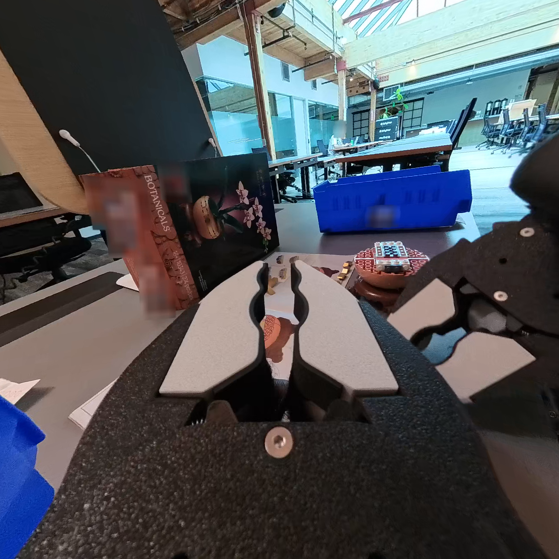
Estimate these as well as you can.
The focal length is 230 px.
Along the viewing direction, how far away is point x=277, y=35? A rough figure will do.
Roughly 476cm from the viewpoint.
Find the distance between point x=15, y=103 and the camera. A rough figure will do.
It's about 28cm away.
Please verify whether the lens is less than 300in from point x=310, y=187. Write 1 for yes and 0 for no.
1
